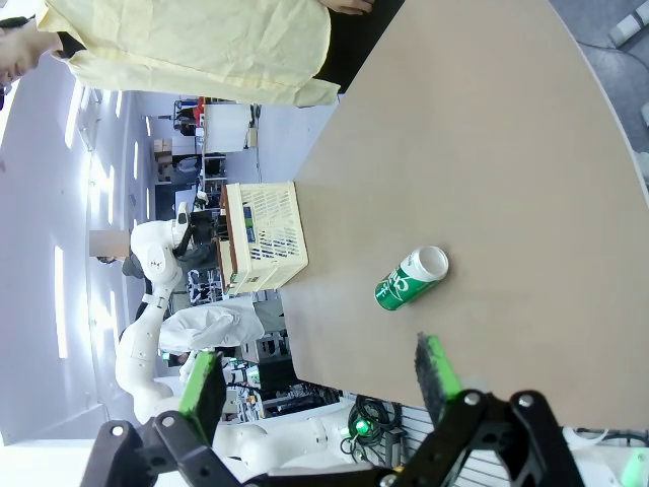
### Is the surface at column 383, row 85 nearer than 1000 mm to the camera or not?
Yes

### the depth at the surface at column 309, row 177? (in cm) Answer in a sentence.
The surface at column 309, row 177 has a depth from the camera of 92.0 cm.

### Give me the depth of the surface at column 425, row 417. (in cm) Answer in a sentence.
In camera coordinates, the surface at column 425, row 417 has a depth of 77.0 cm.

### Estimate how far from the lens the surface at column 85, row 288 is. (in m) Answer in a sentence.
The distance between the lens and the surface at column 85, row 288 is 3.627 m.

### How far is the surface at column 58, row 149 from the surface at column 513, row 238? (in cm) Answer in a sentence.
The surface at column 58, row 149 and the surface at column 513, row 238 sit about 434.2 cm from each other.

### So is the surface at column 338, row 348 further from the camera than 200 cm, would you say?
No

